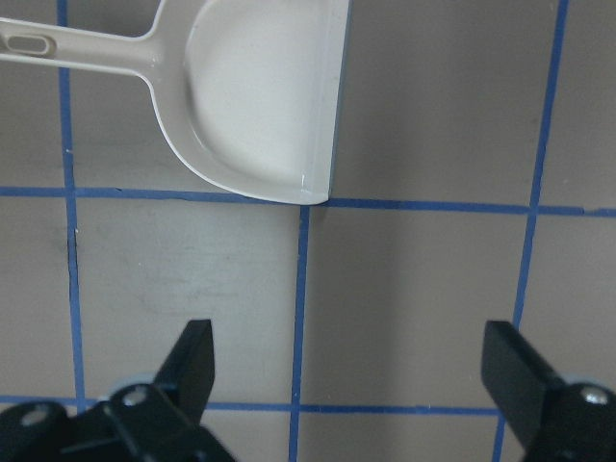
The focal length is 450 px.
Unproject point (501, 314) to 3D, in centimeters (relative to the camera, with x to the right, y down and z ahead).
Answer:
(20.6, 9.2, 48.3)

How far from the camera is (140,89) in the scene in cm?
43.8

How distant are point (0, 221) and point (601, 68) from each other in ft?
2.074

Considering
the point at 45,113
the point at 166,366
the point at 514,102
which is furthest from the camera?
the point at 514,102

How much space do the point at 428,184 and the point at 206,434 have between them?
414mm

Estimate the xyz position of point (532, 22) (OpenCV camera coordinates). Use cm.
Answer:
(22.4, -21.1, 45.1)

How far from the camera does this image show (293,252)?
0.464 metres

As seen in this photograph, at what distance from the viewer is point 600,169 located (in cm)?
47.5

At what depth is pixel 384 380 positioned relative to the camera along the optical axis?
1.585 ft

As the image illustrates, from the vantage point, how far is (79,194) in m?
0.443

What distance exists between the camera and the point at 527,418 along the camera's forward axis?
111mm

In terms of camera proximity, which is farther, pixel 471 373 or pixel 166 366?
pixel 471 373

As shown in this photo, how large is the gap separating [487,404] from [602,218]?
0.238m

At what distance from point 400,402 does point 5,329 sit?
419mm

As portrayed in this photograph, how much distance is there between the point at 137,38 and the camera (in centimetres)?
43.4

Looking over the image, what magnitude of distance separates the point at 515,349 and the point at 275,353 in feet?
1.247

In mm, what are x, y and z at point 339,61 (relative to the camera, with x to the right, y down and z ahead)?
(27, -167, 441)

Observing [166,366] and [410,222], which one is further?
[410,222]

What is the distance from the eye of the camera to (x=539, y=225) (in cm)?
47.7

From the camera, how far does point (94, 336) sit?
0.458 m

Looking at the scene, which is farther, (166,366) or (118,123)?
(118,123)

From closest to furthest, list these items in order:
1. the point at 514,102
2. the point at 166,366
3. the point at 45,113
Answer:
the point at 166,366, the point at 45,113, the point at 514,102

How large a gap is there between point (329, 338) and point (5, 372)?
13.18 inches
